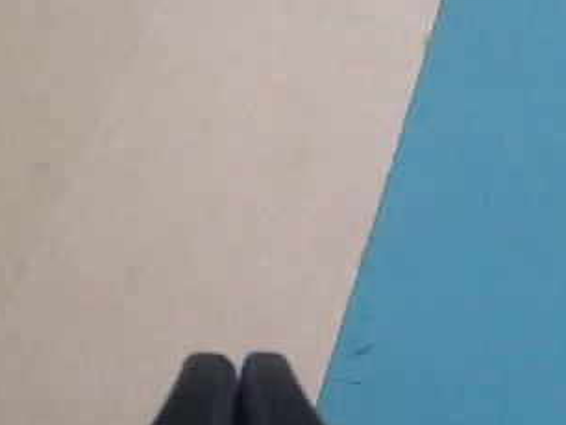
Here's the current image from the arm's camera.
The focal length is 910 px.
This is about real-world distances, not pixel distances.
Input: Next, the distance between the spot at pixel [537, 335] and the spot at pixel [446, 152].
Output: 7.0 centimetres
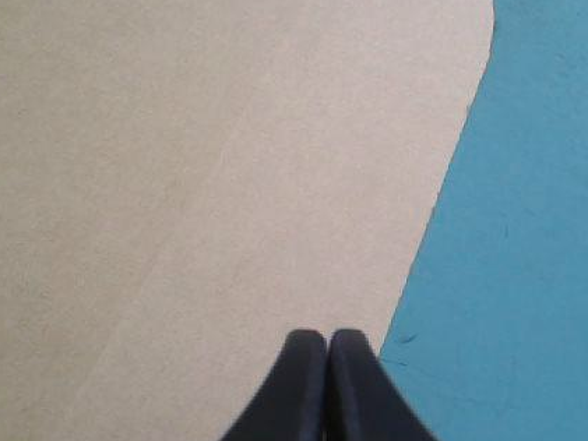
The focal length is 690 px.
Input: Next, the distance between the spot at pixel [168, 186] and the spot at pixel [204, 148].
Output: 2.5 centimetres
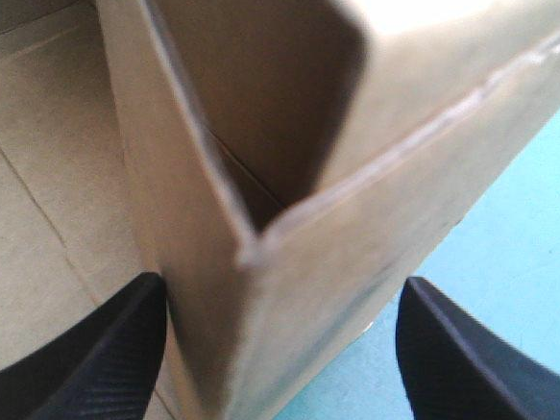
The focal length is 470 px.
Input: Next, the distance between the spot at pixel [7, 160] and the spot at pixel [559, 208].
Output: 30.7 centimetres
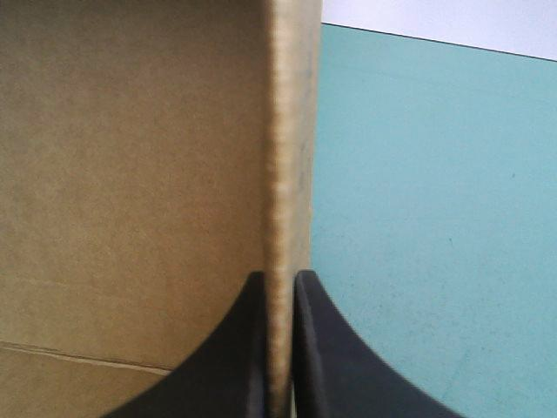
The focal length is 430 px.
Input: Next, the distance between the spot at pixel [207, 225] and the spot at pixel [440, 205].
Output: 26.8 centimetres
